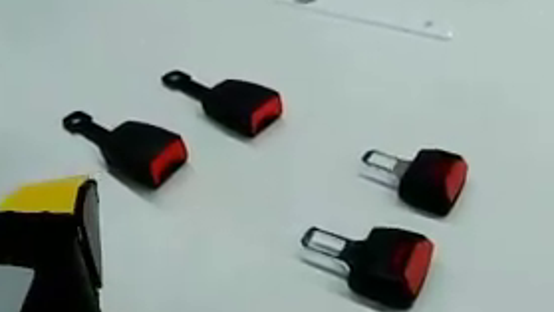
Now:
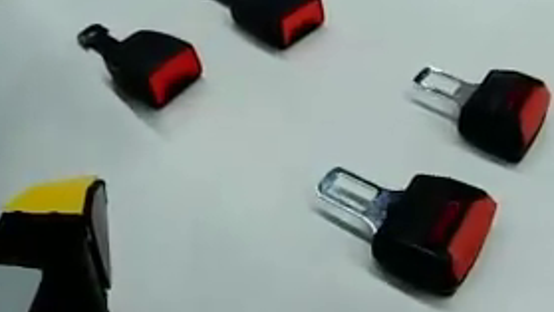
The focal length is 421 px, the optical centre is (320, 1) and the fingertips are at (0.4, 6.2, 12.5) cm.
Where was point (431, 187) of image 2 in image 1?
[386, 235]
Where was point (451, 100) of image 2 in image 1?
[391, 173]
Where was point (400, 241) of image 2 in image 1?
[368, 273]
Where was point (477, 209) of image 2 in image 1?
[420, 249]
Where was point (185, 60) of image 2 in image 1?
[175, 149]
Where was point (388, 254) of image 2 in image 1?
[361, 285]
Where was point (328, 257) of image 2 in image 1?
[311, 291]
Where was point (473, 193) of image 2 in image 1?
[416, 238]
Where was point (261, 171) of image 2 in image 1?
[250, 234]
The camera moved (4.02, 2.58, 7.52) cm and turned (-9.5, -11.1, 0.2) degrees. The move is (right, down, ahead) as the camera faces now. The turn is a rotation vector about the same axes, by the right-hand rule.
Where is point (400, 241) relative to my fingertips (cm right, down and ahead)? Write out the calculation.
In image 1: (368, 273)
Lens distortion: too large to triangulate
Depth by eye ≈ 16.4 cm
Right of the camera ≈ 3.6 cm
Down from the camera ≈ 10.8 cm
From the fingertips = (right, down, depth) − fingertips = (3.6, 10.8, 16.4) − (0.4, 6.2, 12.5) = (3.2, 4.6, 3.9) cm
Would the fingertips close on that exact spot? no
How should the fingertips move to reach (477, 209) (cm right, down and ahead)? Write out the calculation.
In image 1: (420, 249)
Lens distortion: too large to triangulate
Depth by eye ≈ 16.9 cm
Right of the camera ≈ 7.3 cm
Down from the camera ≈ 9.7 cm
From the fingertips = (right, down, depth) − fingertips = (7.3, 9.7, 16.9) − (0.4, 6.2, 12.5) = (6.9, 3.5, 4.4) cm
Would the fingertips close on that exact spot? no
